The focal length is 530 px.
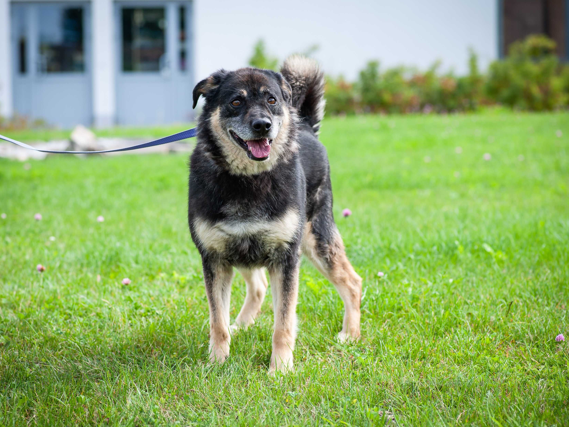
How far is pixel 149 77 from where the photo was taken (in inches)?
686

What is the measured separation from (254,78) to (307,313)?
61.7 inches

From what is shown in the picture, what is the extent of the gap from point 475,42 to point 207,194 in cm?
1639

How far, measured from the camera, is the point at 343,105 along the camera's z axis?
49.3 ft

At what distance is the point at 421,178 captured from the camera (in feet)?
23.9

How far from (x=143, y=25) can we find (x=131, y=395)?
16.6 m

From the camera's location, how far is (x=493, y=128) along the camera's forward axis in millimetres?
10603

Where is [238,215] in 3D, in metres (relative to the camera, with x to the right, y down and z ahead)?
(-0.25, 0.01, 2.82)

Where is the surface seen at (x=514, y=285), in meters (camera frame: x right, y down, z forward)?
(1.62, 0.51, 3.68)

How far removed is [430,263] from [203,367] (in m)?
2.21

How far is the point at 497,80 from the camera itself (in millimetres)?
14590

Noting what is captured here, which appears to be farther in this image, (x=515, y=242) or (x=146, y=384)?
(x=515, y=242)

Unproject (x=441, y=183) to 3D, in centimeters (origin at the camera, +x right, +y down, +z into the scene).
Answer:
(213, -40, 713)

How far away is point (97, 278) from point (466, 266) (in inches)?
115

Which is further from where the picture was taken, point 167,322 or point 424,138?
point 424,138

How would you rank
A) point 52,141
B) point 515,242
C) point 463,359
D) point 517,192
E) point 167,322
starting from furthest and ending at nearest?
point 52,141
point 517,192
point 515,242
point 167,322
point 463,359

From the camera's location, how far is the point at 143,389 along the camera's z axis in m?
2.62

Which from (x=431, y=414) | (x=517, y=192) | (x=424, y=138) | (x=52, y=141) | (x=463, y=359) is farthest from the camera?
(x=52, y=141)

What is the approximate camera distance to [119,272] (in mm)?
4292

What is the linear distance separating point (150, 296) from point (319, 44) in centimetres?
1441

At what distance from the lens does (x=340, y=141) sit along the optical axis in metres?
10.1

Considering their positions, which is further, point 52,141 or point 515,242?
point 52,141

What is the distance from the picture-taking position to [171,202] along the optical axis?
6.67m
